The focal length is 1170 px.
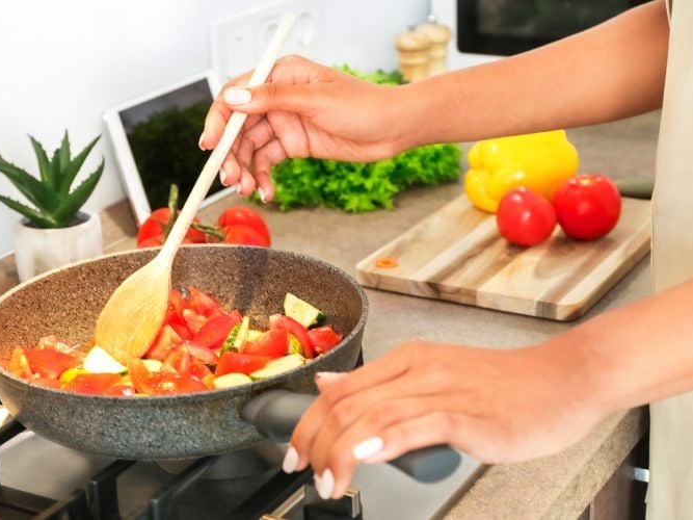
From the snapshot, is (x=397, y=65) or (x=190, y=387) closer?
(x=190, y=387)

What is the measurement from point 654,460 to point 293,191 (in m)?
0.66

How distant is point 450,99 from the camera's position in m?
1.12

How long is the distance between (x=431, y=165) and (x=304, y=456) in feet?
3.32

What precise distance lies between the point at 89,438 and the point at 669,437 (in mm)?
553

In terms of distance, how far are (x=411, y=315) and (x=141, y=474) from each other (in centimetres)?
41

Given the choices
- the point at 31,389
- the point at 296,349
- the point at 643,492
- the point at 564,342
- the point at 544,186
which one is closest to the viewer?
the point at 564,342

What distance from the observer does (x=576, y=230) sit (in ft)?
4.65

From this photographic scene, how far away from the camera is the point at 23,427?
0.95 m

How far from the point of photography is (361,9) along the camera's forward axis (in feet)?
6.35

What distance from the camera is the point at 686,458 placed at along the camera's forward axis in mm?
1091

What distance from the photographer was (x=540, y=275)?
1.33 m

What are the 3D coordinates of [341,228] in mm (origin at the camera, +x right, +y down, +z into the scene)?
(-7, -42, 1550)

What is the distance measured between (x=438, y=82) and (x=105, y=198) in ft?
1.91

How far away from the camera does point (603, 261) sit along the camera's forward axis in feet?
4.46

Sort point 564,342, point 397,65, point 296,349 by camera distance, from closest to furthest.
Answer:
point 564,342, point 296,349, point 397,65

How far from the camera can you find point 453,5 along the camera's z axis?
80.7 inches

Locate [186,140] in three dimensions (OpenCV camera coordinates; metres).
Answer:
(-0.21, -0.16, 1.54)

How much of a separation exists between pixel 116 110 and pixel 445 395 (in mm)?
923

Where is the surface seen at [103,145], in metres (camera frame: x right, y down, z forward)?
(-0.31, -0.15, 1.51)

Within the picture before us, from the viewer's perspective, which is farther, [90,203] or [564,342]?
[90,203]

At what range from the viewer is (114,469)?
89 centimetres
